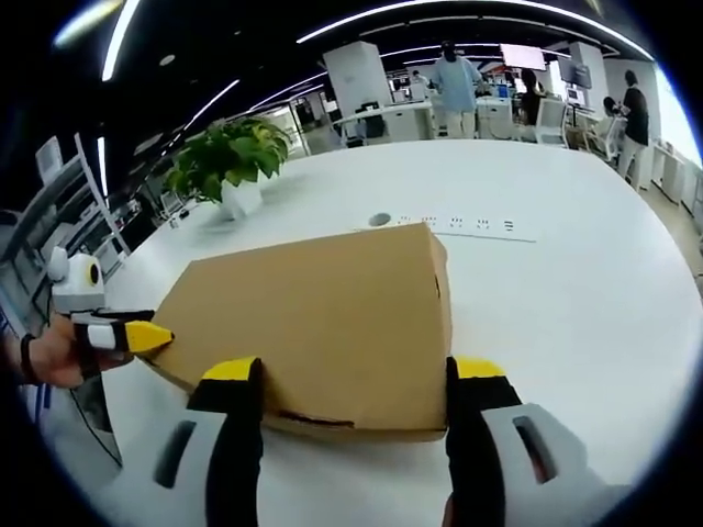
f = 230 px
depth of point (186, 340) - 14.0cm.
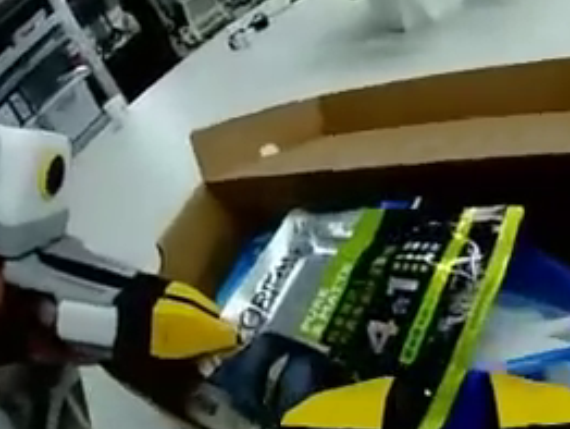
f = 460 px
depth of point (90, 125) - 211.4cm.
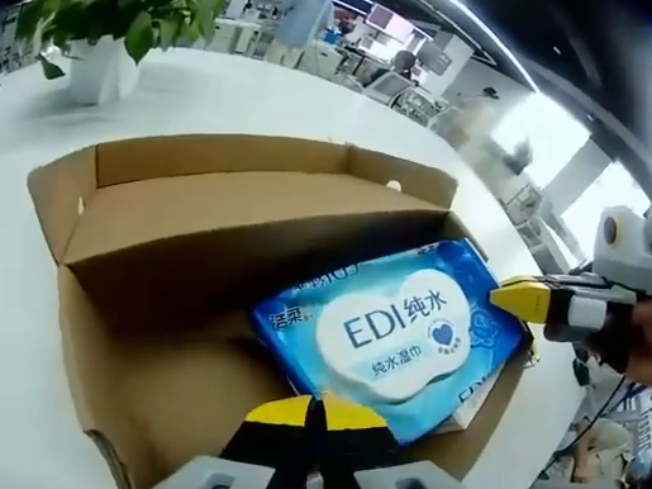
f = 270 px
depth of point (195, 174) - 22.3cm.
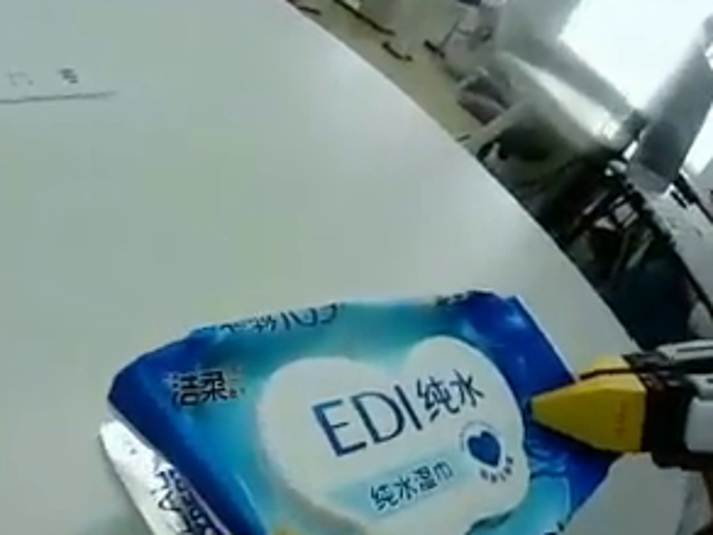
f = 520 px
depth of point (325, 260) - 34.8cm.
